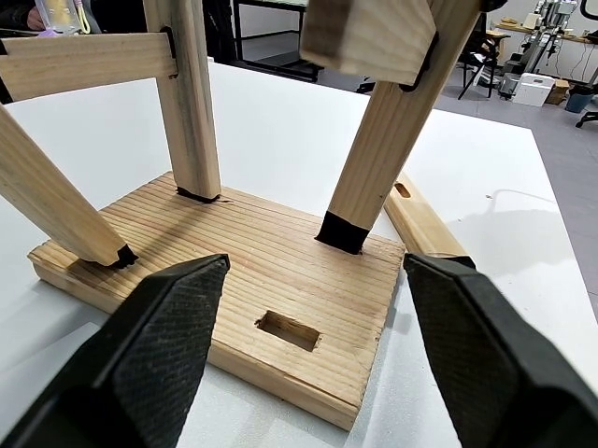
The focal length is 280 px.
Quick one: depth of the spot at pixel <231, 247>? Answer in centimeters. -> ~20.8 centimetres.
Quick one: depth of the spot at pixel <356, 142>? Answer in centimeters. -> ~18.4 centimetres.
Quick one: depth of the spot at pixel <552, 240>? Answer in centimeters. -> ~29.6 centimetres.
